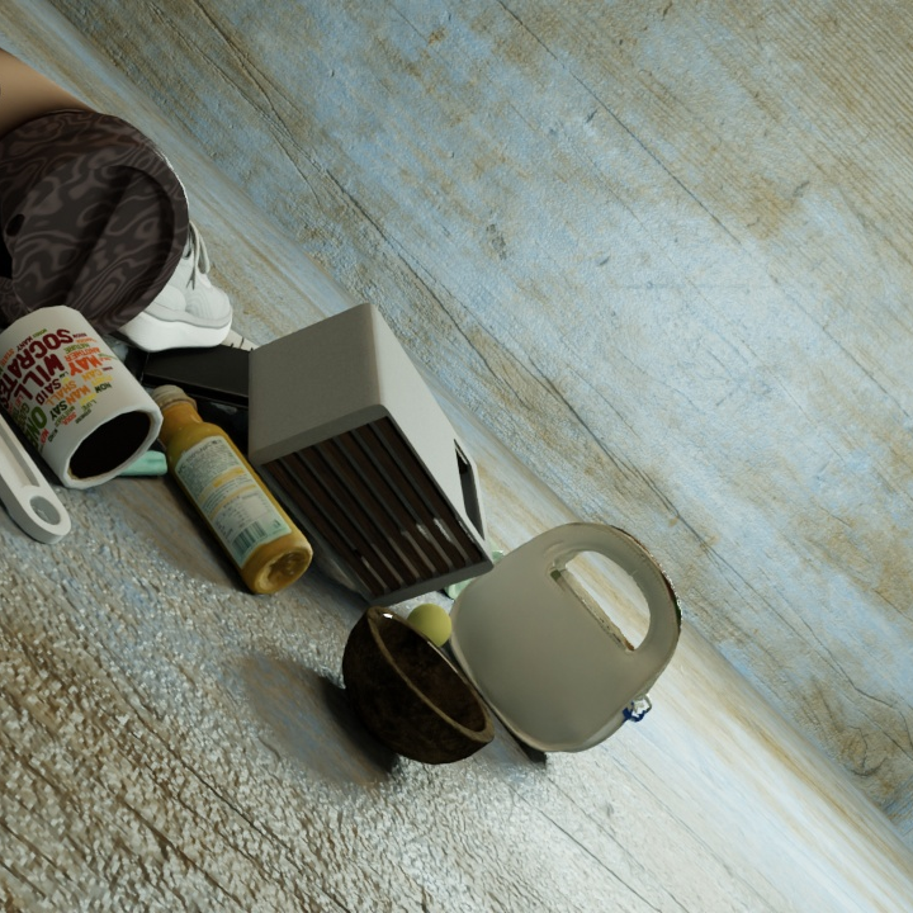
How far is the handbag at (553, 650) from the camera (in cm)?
108.0
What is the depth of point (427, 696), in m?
0.767
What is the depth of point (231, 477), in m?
0.836
